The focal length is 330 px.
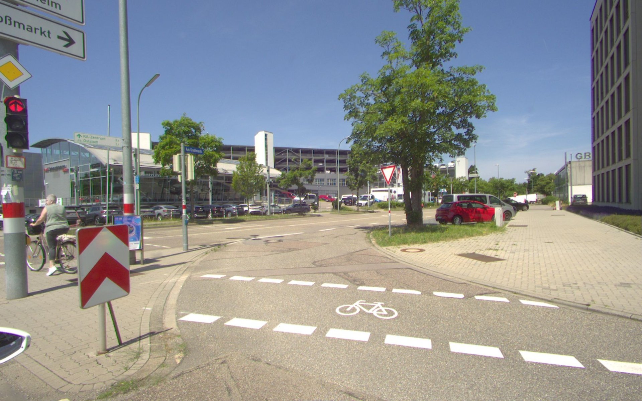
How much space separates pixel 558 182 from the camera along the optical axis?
254ft

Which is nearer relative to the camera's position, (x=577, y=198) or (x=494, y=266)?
(x=494, y=266)

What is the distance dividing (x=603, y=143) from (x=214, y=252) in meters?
44.0

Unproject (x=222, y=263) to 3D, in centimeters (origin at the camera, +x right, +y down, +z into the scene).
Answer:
(-262, 145, 870)

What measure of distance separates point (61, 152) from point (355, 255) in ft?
184

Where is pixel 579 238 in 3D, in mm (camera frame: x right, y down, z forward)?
(9233, 1101, 11737)

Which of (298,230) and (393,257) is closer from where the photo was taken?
(393,257)

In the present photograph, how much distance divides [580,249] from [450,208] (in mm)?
9804

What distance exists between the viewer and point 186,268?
8173 millimetres

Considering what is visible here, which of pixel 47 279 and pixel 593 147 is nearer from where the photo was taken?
pixel 47 279

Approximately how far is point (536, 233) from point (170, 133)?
80.1 ft

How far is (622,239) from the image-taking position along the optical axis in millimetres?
11073

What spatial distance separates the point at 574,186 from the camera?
189ft

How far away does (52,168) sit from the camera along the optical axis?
5058cm

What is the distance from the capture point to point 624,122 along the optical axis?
90.8 ft

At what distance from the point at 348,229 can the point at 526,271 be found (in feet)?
40.6

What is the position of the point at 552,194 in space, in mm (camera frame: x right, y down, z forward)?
(53823, -2786, 76332)

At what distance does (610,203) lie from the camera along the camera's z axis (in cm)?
3270

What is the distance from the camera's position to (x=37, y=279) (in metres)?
6.79

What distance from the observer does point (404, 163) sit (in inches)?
620

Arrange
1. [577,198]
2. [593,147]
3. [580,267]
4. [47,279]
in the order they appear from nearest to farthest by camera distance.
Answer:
[47,279] → [580,267] → [593,147] → [577,198]

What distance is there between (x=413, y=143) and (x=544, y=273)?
7.31 meters

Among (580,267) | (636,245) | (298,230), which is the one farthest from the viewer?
(298,230)
